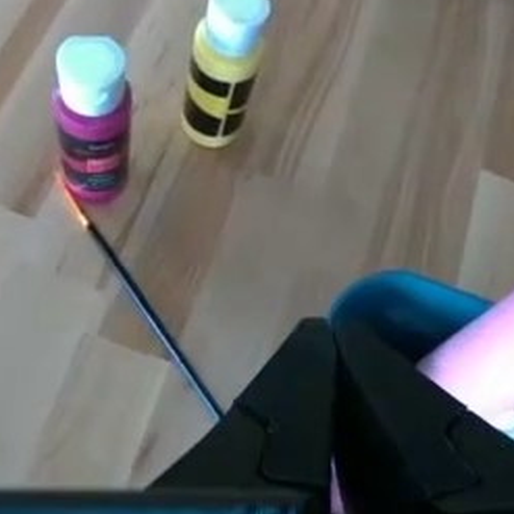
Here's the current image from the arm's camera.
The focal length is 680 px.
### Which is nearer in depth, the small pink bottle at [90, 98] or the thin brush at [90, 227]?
the small pink bottle

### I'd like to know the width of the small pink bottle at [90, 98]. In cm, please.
3.0 cm

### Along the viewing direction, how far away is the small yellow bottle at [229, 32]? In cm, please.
29.5 cm

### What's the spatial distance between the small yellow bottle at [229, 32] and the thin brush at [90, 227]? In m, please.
0.122 m

